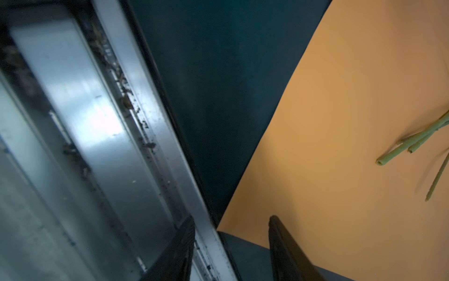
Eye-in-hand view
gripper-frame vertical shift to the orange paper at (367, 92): up 2in
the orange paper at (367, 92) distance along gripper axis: 4in
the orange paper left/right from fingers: right 5in
